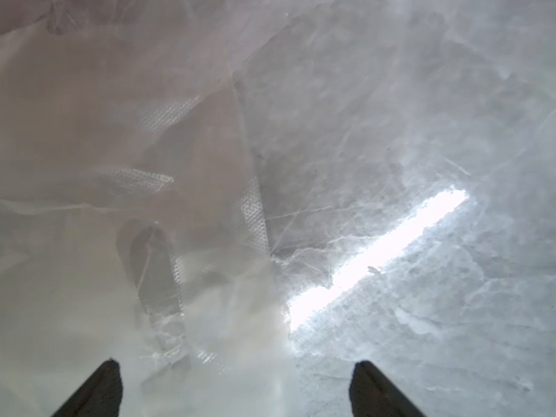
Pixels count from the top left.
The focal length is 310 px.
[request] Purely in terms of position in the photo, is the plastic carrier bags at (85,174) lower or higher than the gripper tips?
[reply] Higher
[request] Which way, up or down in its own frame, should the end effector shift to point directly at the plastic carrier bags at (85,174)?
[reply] Up
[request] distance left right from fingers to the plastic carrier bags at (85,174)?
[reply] Left: 8.0 cm
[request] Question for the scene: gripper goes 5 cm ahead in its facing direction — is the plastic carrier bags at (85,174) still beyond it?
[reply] Yes
